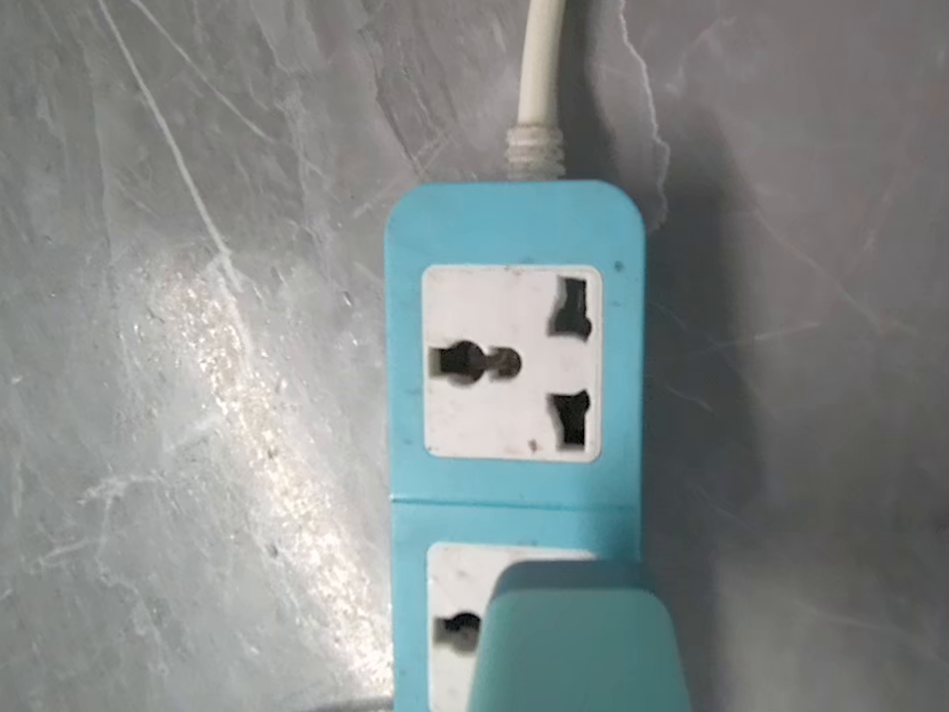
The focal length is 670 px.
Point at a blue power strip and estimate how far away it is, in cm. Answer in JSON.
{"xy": [483, 502], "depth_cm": 12.7}
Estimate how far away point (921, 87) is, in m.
0.141
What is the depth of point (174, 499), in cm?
17.2
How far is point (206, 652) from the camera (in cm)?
17.5
